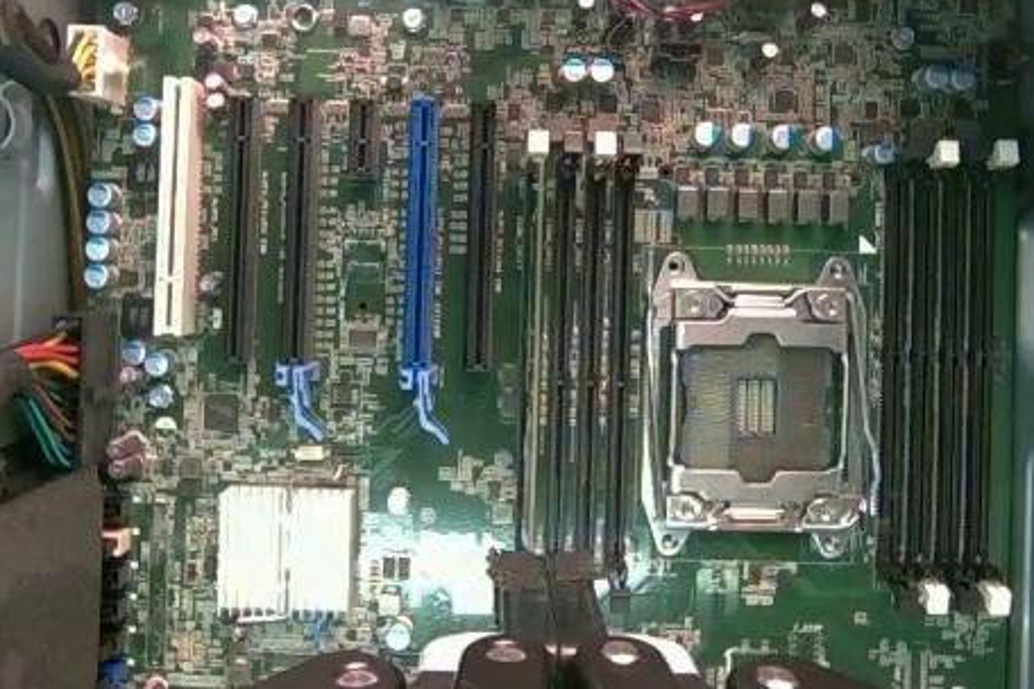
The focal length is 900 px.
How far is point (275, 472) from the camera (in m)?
0.307
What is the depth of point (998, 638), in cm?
30.8
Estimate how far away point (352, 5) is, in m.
0.312
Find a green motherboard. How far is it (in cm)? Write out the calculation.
Location: (314, 520)
Edges: (122, 328), (882, 332)
Apparent size = √((882 − 122)² + (332 − 328)²) = 760 px
True size ≈ 26.1 cm
Depth = focal length × true size / apparent size = 900 × 26.1 / 760 = 30.9 cm
